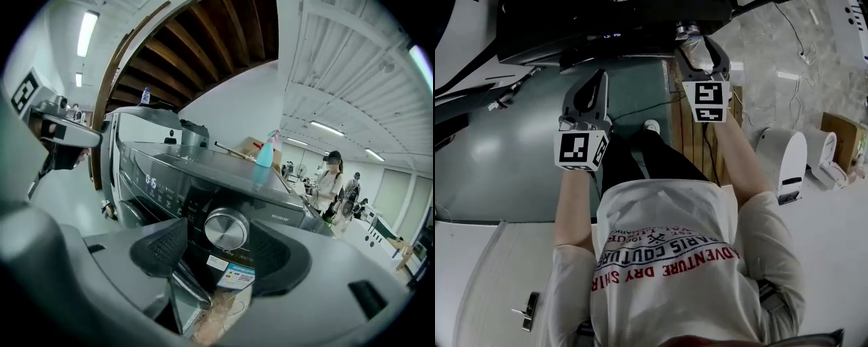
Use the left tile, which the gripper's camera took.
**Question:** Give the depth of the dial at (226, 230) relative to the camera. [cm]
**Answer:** That's 13.3 centimeters.

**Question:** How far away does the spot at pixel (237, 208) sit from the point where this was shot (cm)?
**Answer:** About 14.1 centimeters.

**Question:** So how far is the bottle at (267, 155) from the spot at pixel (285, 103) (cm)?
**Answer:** Around 316.9 centimeters, point to point.

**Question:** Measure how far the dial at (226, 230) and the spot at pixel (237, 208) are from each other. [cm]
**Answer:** Looks like 3.5 centimeters.

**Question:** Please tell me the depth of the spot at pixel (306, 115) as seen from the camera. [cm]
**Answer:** 243.2 centimeters.

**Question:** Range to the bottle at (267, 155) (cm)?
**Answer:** Looks like 48.7 centimeters.

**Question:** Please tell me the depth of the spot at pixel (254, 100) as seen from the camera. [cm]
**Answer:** The camera is 136.4 centimeters from the spot at pixel (254, 100).

